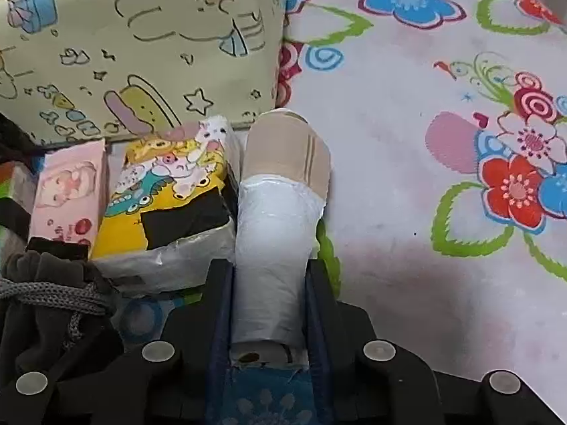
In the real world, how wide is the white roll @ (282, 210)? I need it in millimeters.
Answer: About 21 mm, judging by the image.
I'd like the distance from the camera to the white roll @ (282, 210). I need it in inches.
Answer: 5.1 in from the camera.
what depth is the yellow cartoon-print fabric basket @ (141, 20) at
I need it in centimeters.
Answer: Approximately 16.0 cm.
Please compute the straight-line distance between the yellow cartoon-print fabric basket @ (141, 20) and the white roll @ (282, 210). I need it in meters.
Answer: 0.100 m or so.
